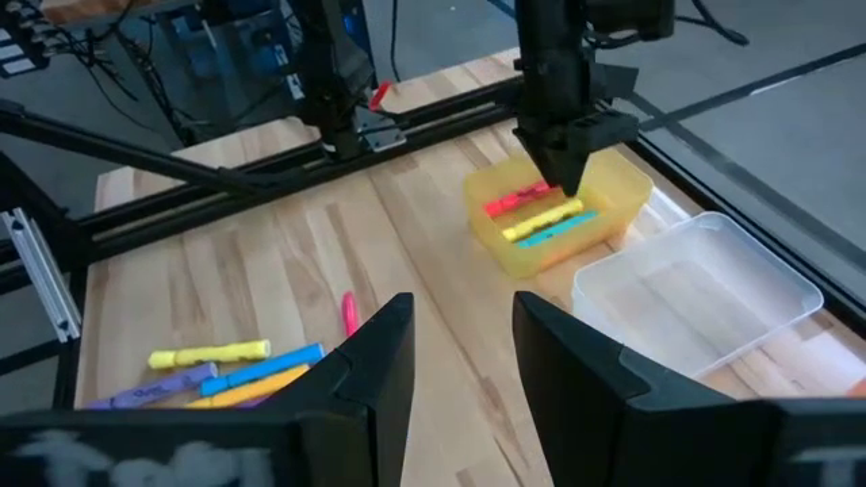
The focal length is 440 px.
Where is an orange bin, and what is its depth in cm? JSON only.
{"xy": [614, 190], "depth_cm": 53.2}
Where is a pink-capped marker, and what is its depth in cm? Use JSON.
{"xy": [349, 310], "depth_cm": 47.5}
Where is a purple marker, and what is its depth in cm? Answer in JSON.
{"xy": [181, 380], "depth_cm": 43.0}
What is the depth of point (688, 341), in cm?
42.9
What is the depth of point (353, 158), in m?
0.62
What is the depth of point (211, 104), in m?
2.16
